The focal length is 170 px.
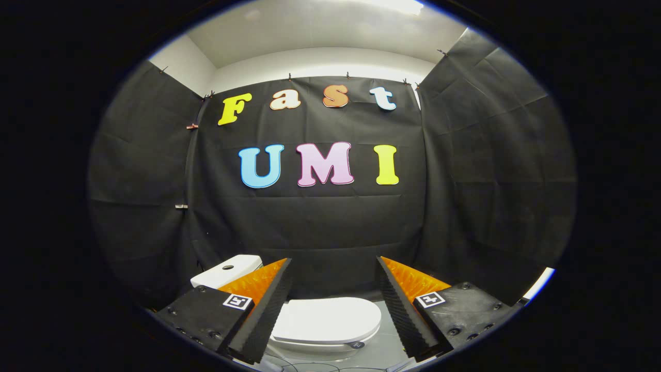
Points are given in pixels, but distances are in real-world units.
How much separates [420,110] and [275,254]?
1.706 metres

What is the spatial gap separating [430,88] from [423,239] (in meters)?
1.441

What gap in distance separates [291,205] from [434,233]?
3.086ft

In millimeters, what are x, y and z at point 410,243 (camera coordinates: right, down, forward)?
(526, 401, 1042)

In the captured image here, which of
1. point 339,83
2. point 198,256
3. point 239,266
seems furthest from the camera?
point 339,83

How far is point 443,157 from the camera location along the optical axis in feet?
3.144

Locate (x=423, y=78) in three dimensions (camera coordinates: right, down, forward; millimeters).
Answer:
(1010, -1502, 1287)

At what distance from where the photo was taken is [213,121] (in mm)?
1020

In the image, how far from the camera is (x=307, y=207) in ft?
3.181

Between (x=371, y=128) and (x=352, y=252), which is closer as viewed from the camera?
(x=352, y=252)

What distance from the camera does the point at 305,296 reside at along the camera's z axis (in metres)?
0.944

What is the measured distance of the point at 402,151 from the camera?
1102 mm

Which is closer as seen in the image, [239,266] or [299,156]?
[239,266]

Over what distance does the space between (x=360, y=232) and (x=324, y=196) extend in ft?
1.087

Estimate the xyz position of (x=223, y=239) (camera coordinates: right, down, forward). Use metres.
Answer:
(-0.737, 0.357, 0.907)

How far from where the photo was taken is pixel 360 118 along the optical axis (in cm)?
113.2

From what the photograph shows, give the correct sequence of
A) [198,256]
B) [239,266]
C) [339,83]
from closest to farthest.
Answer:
[239,266]
[198,256]
[339,83]

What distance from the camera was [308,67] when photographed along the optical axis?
122.5 centimetres

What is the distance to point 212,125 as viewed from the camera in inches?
39.78

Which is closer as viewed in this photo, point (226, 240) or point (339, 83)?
point (226, 240)

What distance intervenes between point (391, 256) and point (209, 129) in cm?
176.5

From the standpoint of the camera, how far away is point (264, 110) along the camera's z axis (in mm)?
1073

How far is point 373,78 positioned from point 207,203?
186.9 centimetres
